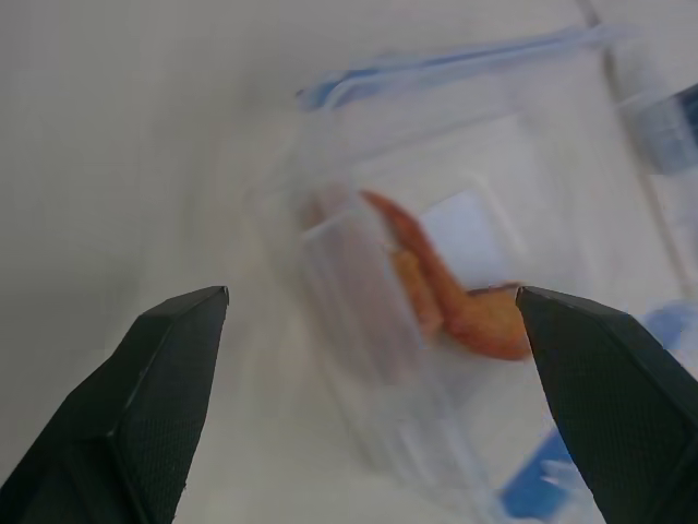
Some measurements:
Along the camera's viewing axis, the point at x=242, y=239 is 0.145 m out.
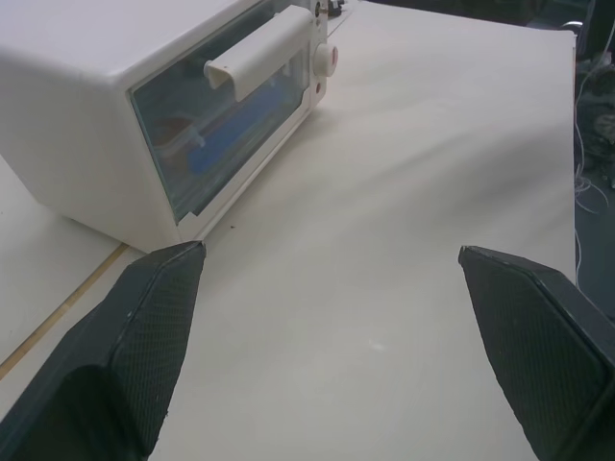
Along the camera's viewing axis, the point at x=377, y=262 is 0.348 m out.
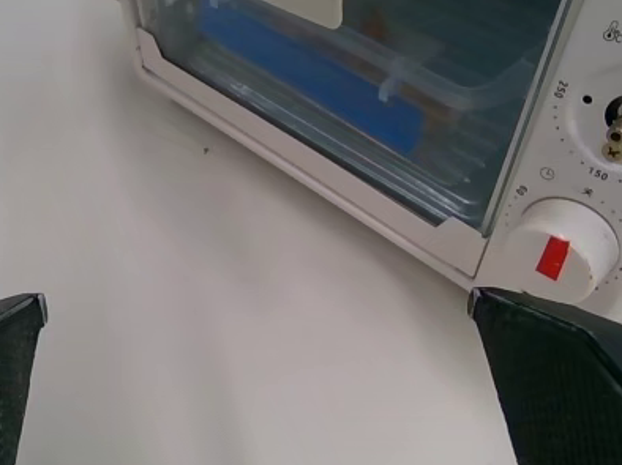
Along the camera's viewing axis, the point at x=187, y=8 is 0.354 m out.
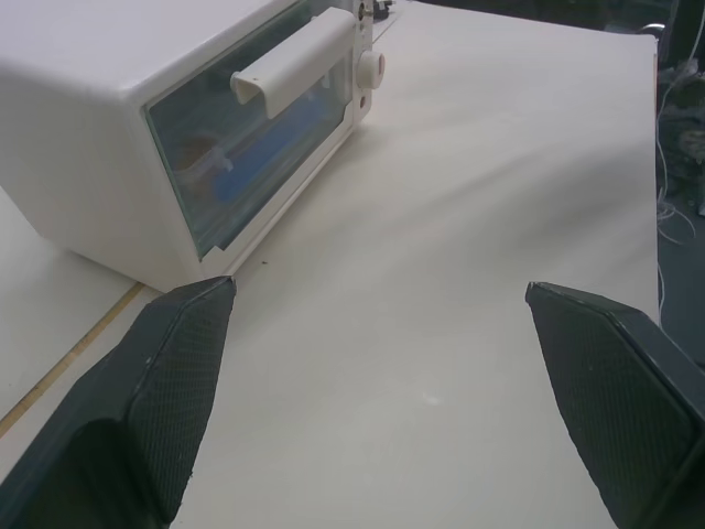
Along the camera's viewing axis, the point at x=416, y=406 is 0.293 m out.
